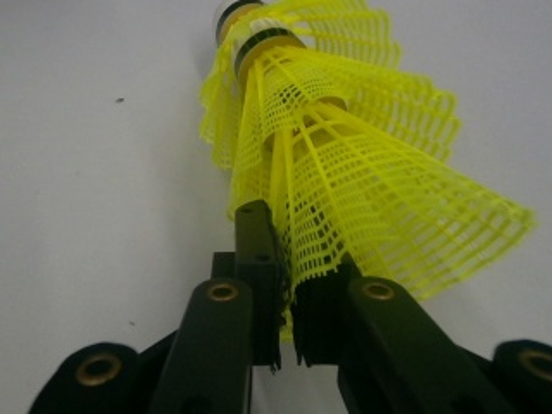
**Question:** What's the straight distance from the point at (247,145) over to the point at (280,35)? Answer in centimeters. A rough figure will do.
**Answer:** 3

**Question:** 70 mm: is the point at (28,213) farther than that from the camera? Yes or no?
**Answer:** Yes.

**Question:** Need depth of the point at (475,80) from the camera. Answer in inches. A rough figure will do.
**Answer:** 7

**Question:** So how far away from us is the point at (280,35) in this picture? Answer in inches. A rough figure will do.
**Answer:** 4

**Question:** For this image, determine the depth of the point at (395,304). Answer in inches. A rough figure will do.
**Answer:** 3

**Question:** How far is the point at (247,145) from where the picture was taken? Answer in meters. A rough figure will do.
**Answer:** 0.09

